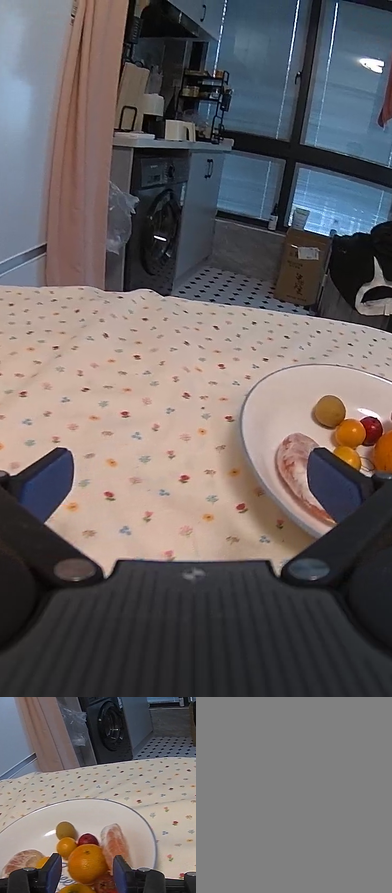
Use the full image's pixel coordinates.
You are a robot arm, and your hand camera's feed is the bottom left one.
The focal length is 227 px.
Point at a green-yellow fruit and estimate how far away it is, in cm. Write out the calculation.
Location: (66, 829)
Edge pixels: (55, 830), (76, 831)
Size in pixels = √((76 − 55)² + (831 − 830)²) = 21 px
True size ≈ 2.7 cm
Distance = focal length × true size ÷ size in pixels = 227 × 2.7 ÷ 21 = 29.2 cm
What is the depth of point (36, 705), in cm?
115.4
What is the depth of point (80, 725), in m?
1.48
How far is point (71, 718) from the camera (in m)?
1.42
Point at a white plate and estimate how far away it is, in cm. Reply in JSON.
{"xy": [25, 826], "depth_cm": 30.2}
